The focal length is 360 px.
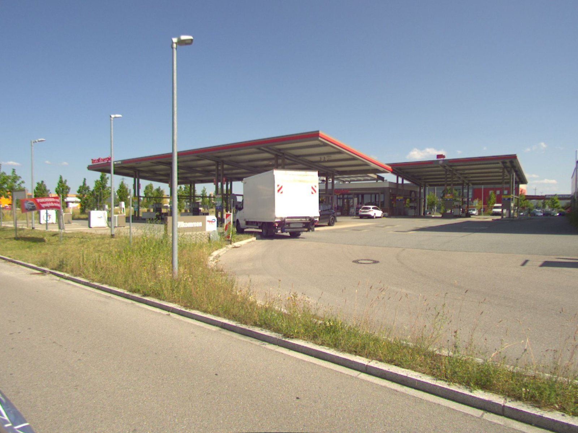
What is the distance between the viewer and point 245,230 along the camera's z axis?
21270 millimetres

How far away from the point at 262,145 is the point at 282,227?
1048 cm

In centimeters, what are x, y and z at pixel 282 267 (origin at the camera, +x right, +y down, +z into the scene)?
(-19, 142, 1041)

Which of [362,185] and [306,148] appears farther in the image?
[362,185]

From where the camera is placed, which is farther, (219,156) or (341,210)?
(341,210)

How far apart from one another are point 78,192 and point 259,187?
169 feet

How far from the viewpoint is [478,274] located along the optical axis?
8644mm

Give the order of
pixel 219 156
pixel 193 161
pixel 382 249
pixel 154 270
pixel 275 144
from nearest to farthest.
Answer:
pixel 154 270 < pixel 382 249 < pixel 275 144 < pixel 219 156 < pixel 193 161

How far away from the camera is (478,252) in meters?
12.3

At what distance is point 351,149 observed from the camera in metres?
26.8

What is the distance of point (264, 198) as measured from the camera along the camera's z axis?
17.4m

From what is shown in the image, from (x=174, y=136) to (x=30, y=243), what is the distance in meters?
13.9

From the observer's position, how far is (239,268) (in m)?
10.3

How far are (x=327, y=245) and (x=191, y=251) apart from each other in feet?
20.5

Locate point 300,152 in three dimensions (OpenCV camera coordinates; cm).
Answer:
(94, -490, 2851)

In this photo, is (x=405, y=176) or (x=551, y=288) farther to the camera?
(x=405, y=176)

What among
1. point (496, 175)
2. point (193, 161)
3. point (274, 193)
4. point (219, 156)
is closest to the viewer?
point (274, 193)

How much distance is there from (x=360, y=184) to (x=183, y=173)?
23.1 meters

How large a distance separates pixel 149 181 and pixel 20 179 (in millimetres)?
16246

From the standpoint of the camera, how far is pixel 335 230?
26.2 m

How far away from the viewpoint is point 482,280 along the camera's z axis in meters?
7.83

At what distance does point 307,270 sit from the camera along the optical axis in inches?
381

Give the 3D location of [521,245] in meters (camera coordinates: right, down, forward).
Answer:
(8.87, 1.07, 14.02)
